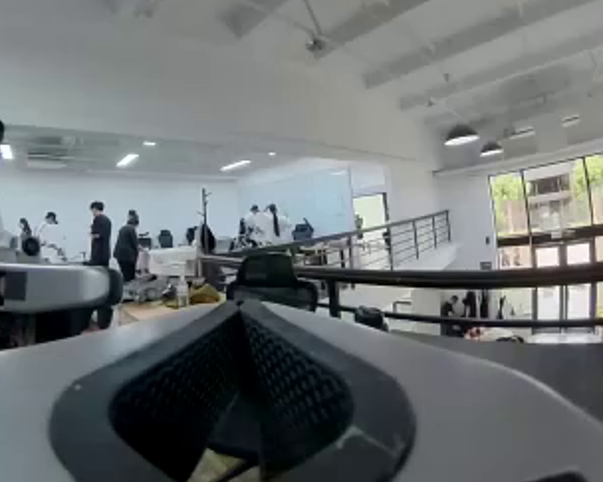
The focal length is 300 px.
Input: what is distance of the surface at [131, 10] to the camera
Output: About 1.80 m.
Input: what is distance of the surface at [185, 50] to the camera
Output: About 2.45 m.
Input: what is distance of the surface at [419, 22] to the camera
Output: About 2.85 m.
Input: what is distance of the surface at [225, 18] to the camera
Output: About 2.35 m.
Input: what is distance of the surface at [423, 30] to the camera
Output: About 3.02 m.
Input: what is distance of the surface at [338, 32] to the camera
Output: About 2.90 m.
